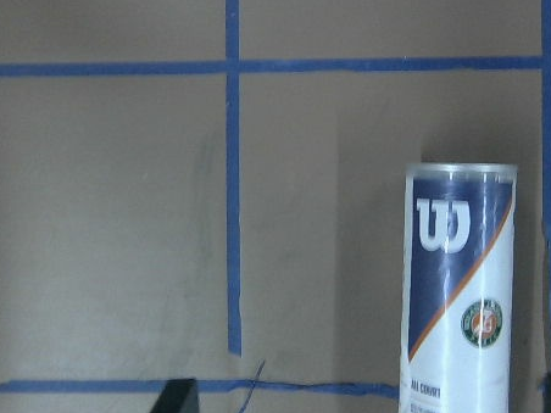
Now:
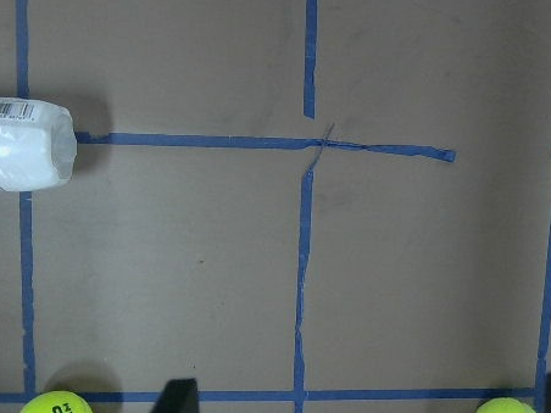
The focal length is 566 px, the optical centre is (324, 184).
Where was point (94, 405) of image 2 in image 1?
out of view
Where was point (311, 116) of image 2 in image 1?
[237, 352]
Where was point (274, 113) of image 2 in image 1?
[194, 351]
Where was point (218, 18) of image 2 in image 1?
[127, 246]
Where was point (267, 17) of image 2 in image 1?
[182, 242]
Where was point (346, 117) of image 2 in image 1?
[279, 352]
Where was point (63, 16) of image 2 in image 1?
out of view
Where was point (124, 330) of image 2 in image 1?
out of view
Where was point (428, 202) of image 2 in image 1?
out of view
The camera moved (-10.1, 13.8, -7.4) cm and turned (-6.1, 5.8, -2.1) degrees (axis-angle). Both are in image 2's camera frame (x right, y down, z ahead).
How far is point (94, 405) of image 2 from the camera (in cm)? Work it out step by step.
Same point in image 1: out of view, so can't triangulate
Depth ≈ 51.5 cm
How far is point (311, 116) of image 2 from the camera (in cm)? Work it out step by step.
Same point in image 1: (237, 352)
Lens distortion: small
Corrected for the turn = (237, 352) rotated by (6.1, -5.8, 2.1) degrees = (175, 287)
Parallax in y = 287 - 116 = 171 px
Pixels from centre = 287 - 184 = 103 px
Depth = (focal length × move down - pixels from centre × move ahead) / parallax = (566 × 13.8 - 103 × (-7.4)) / 171 = (7810.8 - (-762.2)) / 171 = 8573 / 171 = 50.1 cm
